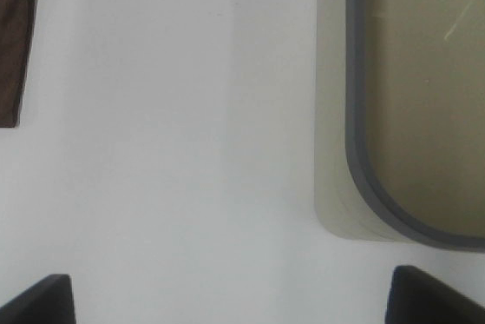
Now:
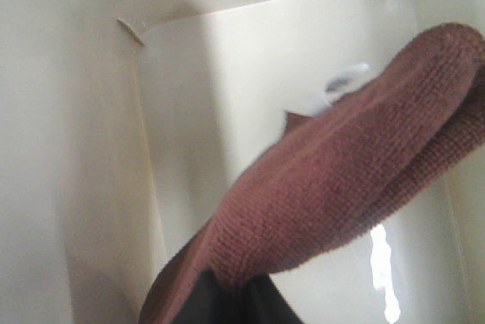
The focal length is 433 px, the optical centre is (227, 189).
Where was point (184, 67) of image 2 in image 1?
out of view
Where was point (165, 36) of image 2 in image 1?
out of view
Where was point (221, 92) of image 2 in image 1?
out of view
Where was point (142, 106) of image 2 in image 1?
out of view
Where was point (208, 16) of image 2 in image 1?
out of view
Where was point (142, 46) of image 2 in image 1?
out of view
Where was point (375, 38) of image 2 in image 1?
out of view
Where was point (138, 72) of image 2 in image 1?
out of view
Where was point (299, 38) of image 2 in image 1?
out of view
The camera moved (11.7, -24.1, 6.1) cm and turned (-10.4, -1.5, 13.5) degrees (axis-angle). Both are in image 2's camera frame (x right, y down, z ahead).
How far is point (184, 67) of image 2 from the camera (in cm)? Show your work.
Same point in image 1: out of view, so can't triangulate
Depth ~ 33.0 cm
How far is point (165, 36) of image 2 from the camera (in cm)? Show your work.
Same point in image 1: out of view, so can't triangulate
Depth ~ 33.1 cm
